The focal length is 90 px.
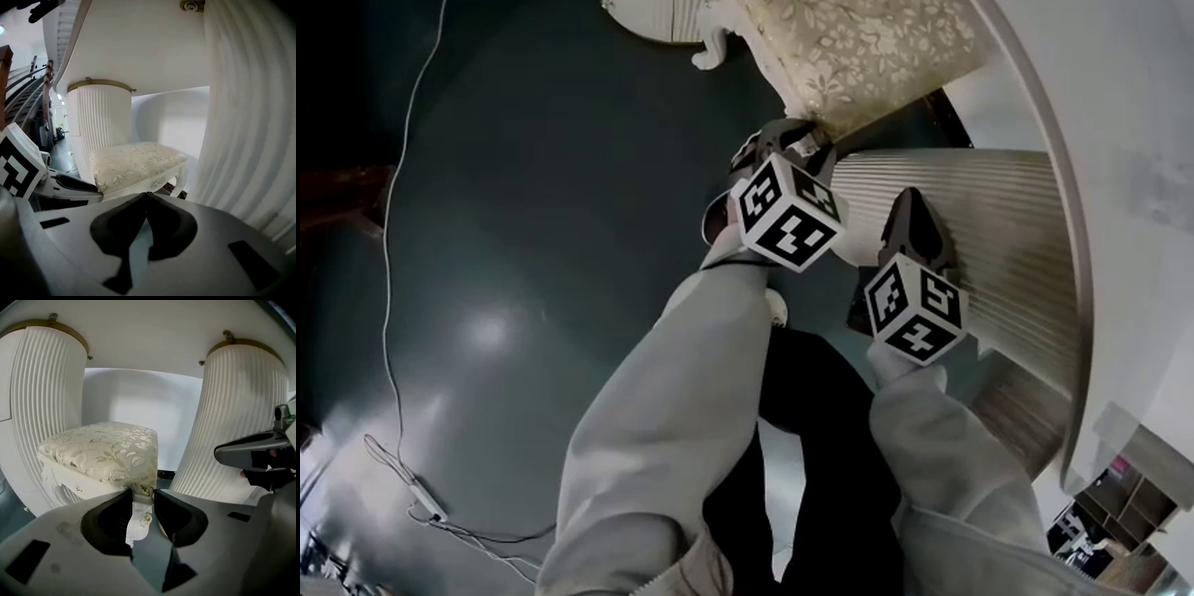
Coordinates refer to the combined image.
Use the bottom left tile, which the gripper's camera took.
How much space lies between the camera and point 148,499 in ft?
0.294

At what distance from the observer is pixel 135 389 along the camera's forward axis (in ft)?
1.418

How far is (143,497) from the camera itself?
0.089 meters

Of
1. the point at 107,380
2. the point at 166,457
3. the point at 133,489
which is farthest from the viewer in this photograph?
the point at 166,457

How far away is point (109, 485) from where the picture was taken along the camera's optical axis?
0.093 metres

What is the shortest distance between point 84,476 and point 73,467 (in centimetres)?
2.1

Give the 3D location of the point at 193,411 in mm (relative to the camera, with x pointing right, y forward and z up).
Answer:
(286, 496, 228)

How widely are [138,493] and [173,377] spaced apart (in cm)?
59.2

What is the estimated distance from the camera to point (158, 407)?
0.492 metres

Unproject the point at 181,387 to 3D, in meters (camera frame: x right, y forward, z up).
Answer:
(0.206, 0.445, 0.357)

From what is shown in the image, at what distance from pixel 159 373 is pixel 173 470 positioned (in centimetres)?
67.5

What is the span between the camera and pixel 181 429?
21.44 inches

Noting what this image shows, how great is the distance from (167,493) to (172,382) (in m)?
0.566

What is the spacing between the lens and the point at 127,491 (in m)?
0.087

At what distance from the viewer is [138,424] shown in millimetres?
517

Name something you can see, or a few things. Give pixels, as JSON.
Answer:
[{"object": "cushion", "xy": [105, 453]}]

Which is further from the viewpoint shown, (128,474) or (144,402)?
(144,402)

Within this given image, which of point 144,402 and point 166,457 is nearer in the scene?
point 144,402
